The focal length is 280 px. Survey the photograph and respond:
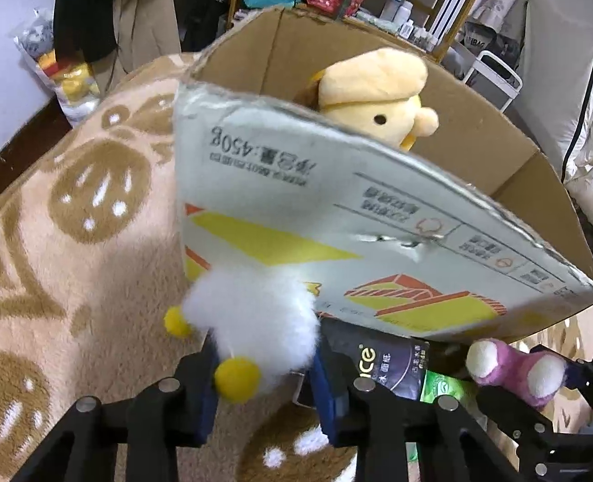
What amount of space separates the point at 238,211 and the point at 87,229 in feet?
0.456

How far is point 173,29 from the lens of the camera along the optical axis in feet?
2.000

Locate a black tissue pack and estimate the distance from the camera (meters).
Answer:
(385, 364), 0.125 meters

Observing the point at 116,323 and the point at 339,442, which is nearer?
the point at 339,442

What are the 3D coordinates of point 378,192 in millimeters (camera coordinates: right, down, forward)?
(19, -12, 65)

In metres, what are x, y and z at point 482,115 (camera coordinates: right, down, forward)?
(0.145, -0.097, 0.166)

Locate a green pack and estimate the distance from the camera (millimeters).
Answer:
(444, 383), 129 millimeters

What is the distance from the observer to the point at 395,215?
0.232 feet

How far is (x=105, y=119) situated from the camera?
0.208 metres

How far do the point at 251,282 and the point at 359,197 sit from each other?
0.185 feet

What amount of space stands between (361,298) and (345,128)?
0.266 feet

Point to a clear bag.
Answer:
[55,75]

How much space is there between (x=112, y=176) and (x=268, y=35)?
148mm

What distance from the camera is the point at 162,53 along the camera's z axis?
66.7cm

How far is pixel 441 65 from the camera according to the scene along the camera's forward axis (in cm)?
74.2

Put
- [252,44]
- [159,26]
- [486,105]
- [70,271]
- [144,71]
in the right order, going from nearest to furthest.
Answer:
[252,44]
[70,271]
[486,105]
[144,71]
[159,26]

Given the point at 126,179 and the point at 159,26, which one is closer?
the point at 126,179

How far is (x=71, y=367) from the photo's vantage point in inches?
4.13

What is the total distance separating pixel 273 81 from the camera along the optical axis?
170 millimetres

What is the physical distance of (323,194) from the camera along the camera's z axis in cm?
6.9
